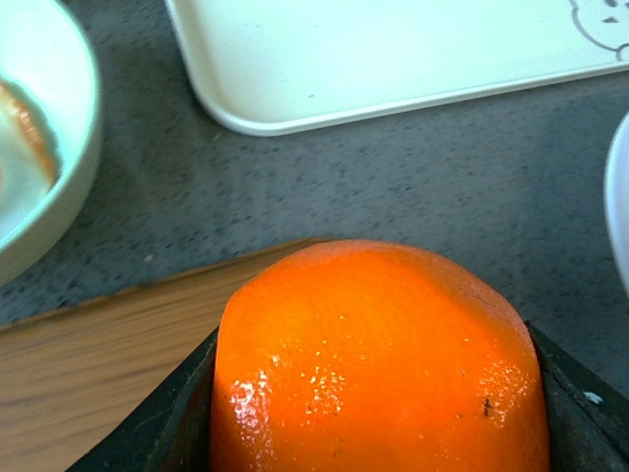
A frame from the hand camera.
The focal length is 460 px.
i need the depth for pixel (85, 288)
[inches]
Approximately 6.8 in.
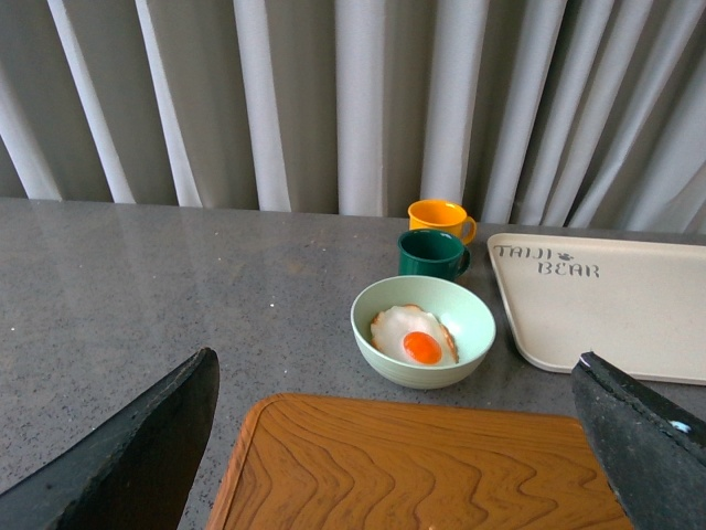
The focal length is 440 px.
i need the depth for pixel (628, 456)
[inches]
Approximately 3.2 in.
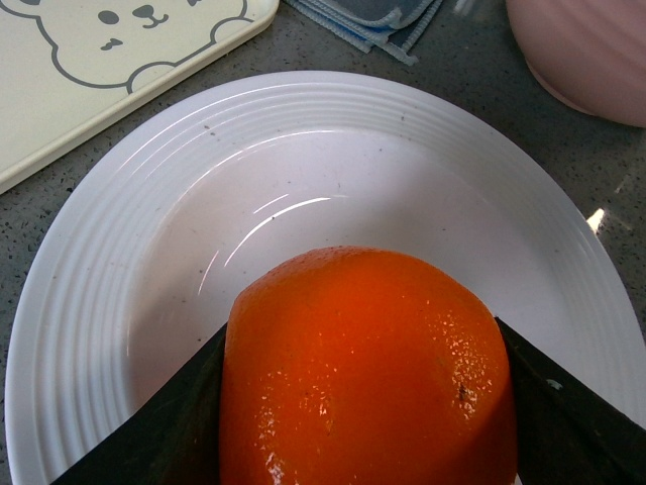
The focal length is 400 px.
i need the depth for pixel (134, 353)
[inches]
Approximately 4.8 in.
